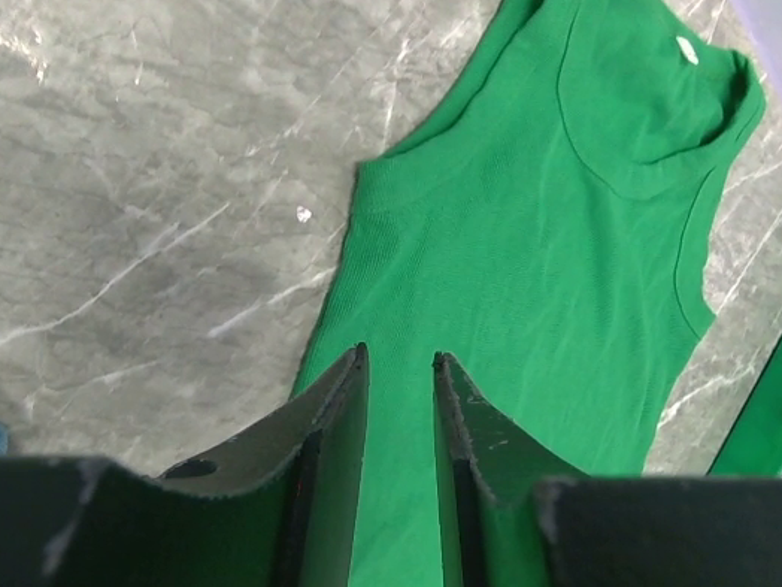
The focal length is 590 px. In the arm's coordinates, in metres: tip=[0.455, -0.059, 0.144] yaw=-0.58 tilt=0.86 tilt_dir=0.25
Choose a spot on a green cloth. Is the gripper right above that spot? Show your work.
Green cloth: at (526, 241)
Going straight down, the gripper lands at: (225, 266)
Error right in the picture ≈ 0.178 m
Error up in the picture ≈ -0.009 m, ignoring height (the point only appears above the landing spot because of the viewpoint)
Picture right, in the arm's axes = (cos(yaw), sin(yaw)) = (cos(-0.58), sin(-0.58)) = (0.836, -0.548)
Picture up, in the arm's axes = (-sin(yaw), cos(yaw)) = (0.548, 0.836)
Move = error right * picture right + error up * picture up = 0.178 * (0.836, -0.548) + (-0.009) * (0.548, 0.836) = (0.144, -0.105) m
Goal = tip + move = (0.455, -0.059) + (0.144, -0.105) = (0.599, -0.164) m
Distance to move = sqrt(0.144^2 + (-0.105)^2) = 0.178 m
Lined up (within 0.02 m)? 0.178 >= 0.02, so no
